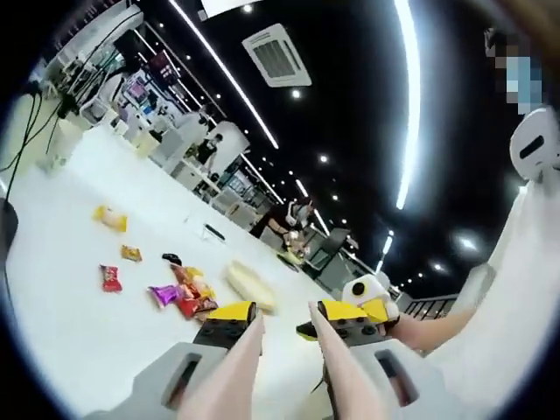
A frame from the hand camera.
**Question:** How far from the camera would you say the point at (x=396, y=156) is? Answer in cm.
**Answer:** 230.8 cm.

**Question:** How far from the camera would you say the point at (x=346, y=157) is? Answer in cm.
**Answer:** 327.8 cm.

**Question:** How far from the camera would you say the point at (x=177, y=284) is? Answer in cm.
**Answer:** 28.3 cm.

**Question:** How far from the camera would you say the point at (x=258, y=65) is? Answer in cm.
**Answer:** 204.5 cm.

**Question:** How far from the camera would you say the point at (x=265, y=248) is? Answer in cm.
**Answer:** 159.8 cm.

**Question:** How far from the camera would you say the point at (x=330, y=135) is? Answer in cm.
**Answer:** 306.4 cm.

